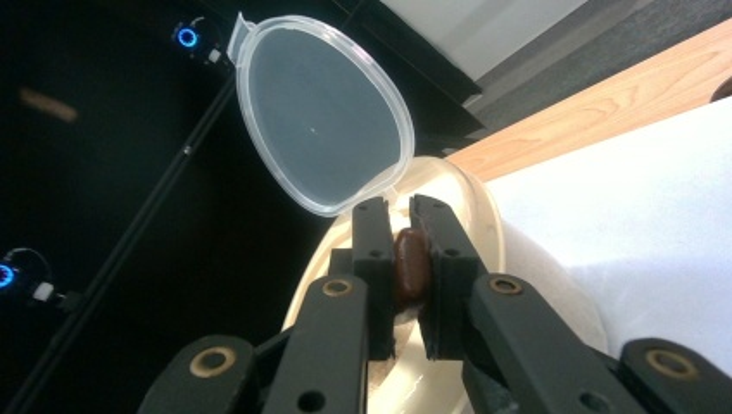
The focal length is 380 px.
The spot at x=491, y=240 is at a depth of 169 mm.
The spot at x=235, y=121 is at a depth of 1354 mm.
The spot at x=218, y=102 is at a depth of 1311 mm.
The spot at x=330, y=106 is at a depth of 230 mm.
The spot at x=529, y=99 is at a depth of 1632 mm.
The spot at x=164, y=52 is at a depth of 1256 mm.
